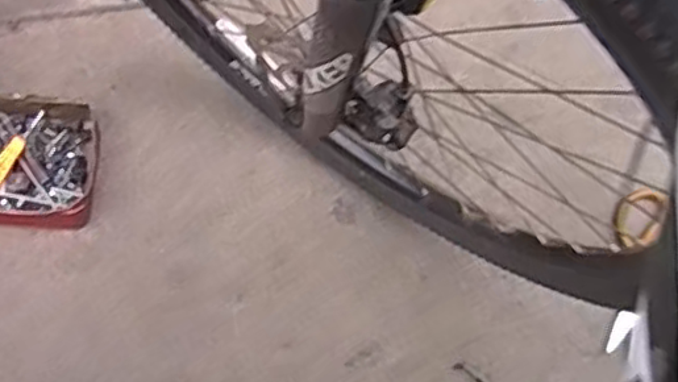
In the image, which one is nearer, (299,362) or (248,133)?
(299,362)

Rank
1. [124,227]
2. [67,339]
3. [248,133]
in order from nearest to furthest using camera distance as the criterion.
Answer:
[67,339] < [124,227] < [248,133]

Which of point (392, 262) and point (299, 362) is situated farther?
point (392, 262)

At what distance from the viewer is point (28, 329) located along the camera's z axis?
0.79 m

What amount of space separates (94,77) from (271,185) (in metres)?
0.29

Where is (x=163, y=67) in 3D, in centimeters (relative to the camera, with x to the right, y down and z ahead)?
(-23.7, -16.6, 100.3)

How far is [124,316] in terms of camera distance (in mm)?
820

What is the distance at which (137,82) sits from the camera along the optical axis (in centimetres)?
99.1

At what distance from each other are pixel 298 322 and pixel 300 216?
0.14 m

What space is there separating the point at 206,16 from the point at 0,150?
0.982ft

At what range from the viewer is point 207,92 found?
98.7 centimetres

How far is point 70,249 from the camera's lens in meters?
0.85

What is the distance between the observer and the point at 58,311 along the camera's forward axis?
80.8cm

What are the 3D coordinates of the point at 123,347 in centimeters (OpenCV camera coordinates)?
(-23.9, 17.3, 79.9)

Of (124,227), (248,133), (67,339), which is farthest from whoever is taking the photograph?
(248,133)

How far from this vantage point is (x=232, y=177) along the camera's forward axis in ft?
3.07

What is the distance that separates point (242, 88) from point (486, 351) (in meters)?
0.43

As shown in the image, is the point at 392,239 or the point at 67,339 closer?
the point at 67,339

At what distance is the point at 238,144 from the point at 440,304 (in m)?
0.32

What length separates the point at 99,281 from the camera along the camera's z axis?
839 millimetres

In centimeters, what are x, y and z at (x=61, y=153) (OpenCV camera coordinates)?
(-34.6, -4.8, 90.1)

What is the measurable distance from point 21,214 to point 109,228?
10.6 centimetres

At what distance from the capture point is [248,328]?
843mm
